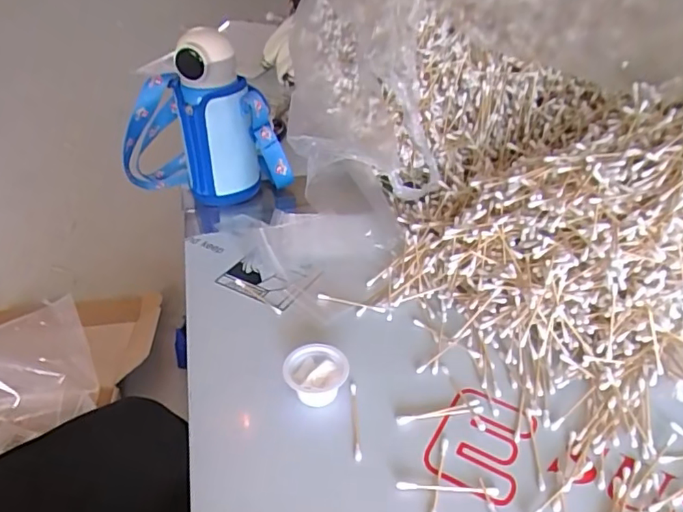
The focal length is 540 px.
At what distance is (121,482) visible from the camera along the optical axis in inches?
15.97

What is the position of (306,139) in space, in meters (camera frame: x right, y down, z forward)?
(-0.041, -0.135, 0.629)

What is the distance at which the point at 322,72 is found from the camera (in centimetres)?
75.7

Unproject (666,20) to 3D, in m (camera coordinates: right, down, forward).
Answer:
(0.361, -0.263, 0.604)

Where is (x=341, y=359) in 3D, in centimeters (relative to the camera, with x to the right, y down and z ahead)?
(0.0, 9.0, 47.1)

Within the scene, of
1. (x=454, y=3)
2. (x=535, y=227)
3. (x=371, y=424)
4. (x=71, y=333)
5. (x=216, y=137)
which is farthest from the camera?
(x=71, y=333)

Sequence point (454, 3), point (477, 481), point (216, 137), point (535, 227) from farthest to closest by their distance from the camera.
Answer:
point (216, 137), point (454, 3), point (535, 227), point (477, 481)

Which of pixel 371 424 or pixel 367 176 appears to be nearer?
pixel 371 424

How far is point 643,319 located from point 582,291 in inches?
2.05

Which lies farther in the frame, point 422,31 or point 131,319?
point 131,319

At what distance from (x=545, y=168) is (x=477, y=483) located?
0.278 meters

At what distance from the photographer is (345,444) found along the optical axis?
0.434 meters

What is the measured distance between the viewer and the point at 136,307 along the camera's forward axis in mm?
1209

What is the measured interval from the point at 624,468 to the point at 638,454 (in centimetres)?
1.9

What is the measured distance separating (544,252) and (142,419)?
36.6cm

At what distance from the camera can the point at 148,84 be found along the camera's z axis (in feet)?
2.287

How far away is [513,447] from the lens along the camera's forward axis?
42.9 centimetres

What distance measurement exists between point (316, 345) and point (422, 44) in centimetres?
41.2

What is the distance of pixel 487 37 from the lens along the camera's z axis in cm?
65.1

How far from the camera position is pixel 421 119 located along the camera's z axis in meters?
0.642

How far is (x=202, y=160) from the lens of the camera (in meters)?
0.687

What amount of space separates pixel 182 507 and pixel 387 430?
16.7cm

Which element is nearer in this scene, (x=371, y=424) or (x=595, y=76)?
(x=371, y=424)
